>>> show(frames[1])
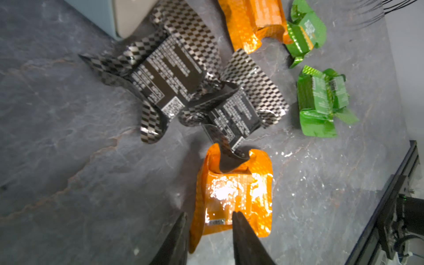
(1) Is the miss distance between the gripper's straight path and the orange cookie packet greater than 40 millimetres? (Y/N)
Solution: N
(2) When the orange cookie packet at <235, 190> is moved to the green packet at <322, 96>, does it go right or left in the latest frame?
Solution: Right
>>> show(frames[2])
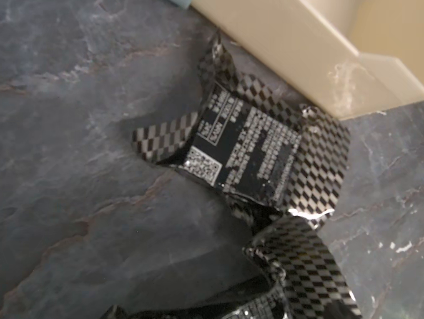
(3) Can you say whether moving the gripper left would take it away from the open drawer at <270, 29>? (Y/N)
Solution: Y
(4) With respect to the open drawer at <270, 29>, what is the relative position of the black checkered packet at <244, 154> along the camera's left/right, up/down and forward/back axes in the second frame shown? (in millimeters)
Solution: 9 millimetres left, 42 millimetres down, 2 millimetres forward
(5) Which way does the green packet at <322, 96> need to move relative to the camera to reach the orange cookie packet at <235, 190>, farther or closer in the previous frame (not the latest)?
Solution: Closer
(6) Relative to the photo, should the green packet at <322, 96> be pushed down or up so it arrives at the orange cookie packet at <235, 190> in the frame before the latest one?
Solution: Down
